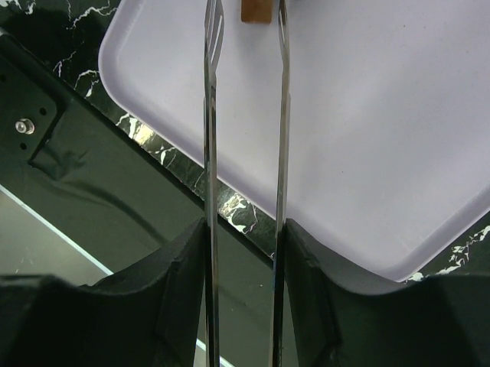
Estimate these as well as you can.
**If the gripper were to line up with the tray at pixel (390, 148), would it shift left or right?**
Right, that's it.

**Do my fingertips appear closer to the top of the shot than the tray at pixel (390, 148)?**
No.

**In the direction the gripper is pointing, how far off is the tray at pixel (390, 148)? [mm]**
88 millimeters more.

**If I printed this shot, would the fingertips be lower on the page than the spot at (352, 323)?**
No.

